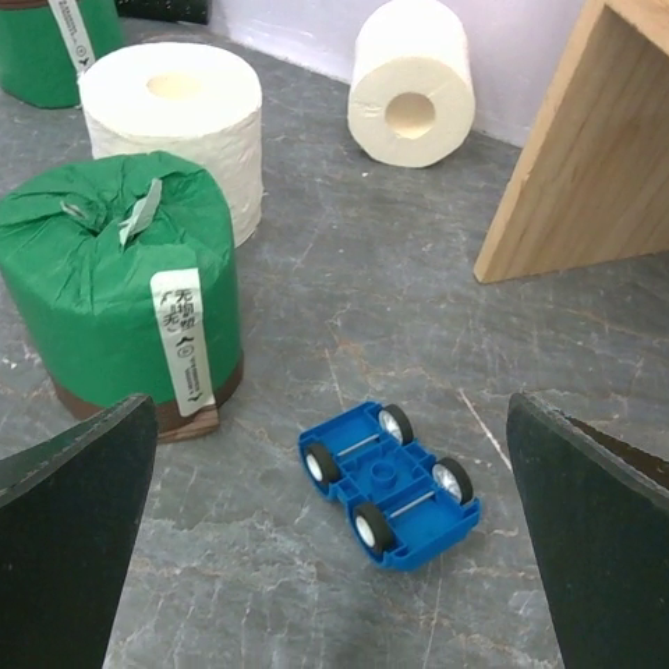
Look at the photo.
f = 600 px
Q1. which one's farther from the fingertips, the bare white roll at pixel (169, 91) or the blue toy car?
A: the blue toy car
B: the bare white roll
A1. B

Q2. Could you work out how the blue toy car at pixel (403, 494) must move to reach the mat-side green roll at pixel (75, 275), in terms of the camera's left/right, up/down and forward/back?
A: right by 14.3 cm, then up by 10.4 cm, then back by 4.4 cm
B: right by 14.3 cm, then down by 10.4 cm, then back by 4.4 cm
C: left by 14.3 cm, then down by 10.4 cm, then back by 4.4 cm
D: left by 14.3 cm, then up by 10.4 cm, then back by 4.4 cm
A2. D

